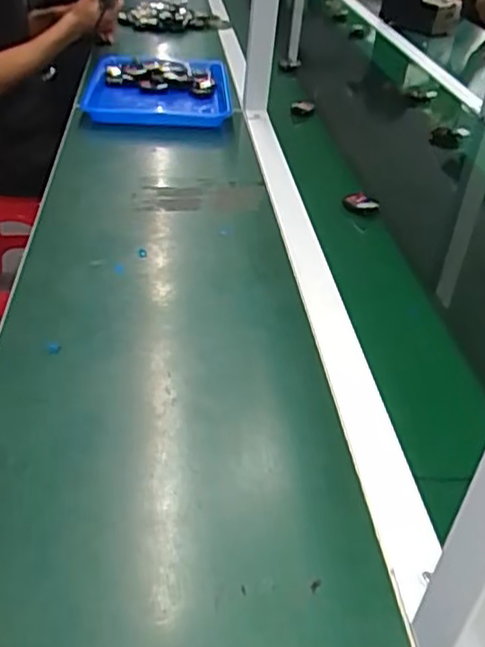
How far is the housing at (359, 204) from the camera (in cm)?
85.9
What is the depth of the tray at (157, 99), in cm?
115.3
